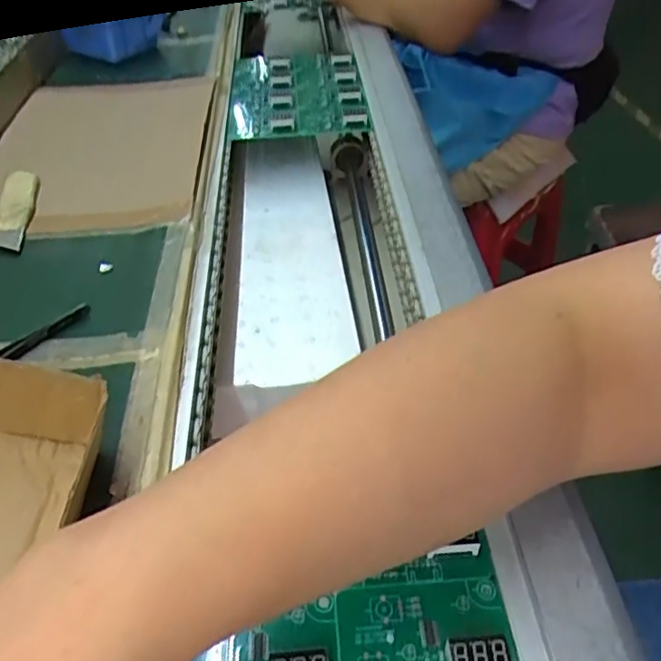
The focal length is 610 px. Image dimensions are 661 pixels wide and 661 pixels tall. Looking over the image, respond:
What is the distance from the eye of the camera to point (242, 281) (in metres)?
0.51

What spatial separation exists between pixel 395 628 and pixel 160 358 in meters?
0.19

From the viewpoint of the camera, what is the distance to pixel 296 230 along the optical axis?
558mm

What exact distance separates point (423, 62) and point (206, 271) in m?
0.73

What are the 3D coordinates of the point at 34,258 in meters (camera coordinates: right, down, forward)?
(-0.211, -0.051, 0.438)

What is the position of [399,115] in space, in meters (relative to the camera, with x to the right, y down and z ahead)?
(0.068, -0.214, 0.613)

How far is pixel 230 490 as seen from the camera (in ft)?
0.56

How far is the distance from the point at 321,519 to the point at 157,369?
0.20 m

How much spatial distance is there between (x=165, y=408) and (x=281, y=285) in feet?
0.66

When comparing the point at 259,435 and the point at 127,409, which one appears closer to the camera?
the point at 259,435

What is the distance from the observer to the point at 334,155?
2.425 ft

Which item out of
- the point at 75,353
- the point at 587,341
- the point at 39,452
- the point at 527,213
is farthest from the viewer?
the point at 527,213

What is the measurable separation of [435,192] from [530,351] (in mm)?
287

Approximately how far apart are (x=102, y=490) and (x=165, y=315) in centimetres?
12.5

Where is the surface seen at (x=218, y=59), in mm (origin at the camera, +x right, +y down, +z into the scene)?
(-138, -333, 755)

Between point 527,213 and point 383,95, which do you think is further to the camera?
point 527,213

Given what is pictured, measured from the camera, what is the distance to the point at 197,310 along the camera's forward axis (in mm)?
397

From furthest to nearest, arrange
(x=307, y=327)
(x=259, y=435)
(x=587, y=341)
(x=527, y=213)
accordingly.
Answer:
1. (x=527, y=213)
2. (x=307, y=327)
3. (x=587, y=341)
4. (x=259, y=435)

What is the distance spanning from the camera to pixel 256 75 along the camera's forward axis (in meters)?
0.71

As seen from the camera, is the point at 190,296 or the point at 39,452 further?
the point at 190,296

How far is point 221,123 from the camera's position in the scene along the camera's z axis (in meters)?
0.61

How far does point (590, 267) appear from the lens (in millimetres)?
245

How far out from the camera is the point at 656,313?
213mm
